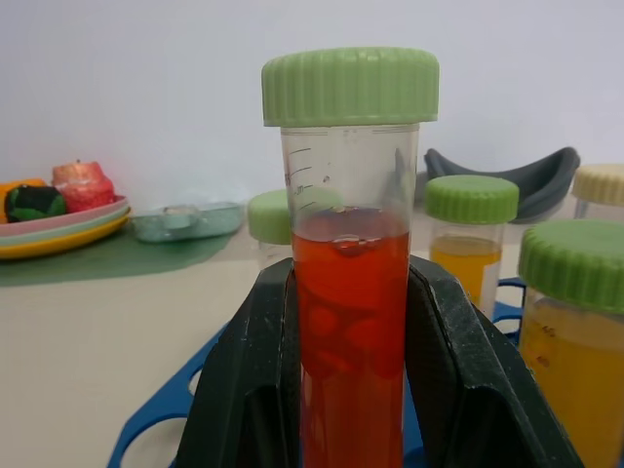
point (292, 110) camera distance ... 67 mm.
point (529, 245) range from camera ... 98 mm.
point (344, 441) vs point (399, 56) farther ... Point (344, 441).
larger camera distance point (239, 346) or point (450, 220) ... Point (450, 220).
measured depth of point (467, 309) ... 68 mm.
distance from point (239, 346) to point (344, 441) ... 43 mm.
